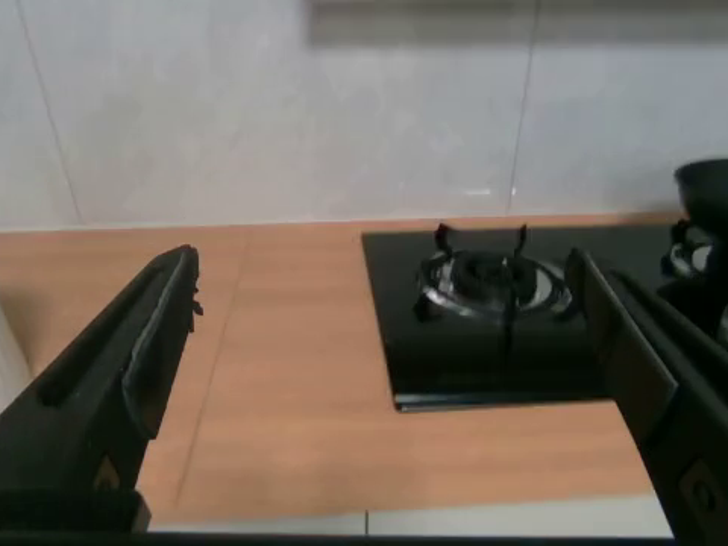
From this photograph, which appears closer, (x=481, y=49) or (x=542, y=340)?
(x=542, y=340)

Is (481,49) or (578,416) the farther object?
(481,49)

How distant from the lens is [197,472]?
40.4 cm

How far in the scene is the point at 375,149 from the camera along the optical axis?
2.827ft

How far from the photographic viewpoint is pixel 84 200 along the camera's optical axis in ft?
2.766

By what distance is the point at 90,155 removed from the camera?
807 mm

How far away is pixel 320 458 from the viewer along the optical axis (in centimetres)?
42.2

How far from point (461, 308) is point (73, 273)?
0.515 m

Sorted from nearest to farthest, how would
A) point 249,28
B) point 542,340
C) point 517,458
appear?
point 517,458
point 542,340
point 249,28

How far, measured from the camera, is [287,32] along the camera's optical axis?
751 millimetres

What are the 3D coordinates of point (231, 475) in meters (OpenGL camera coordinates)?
(-0.110, -0.167, -0.404)

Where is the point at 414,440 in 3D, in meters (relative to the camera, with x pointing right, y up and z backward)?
(0.045, -0.149, -0.443)

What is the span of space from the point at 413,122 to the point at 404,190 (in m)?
0.124

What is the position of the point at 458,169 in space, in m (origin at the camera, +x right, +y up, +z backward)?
(0.170, 0.189, -0.902)

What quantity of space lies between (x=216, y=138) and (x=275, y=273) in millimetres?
299

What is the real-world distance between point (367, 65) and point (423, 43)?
9.5 centimetres

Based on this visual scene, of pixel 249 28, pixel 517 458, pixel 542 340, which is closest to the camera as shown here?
pixel 517 458

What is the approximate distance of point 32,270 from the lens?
657 mm

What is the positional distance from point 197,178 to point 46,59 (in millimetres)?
279

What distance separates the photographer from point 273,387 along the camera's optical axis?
1.596 feet

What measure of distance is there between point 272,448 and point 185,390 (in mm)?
113

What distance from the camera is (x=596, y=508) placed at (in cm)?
39.4
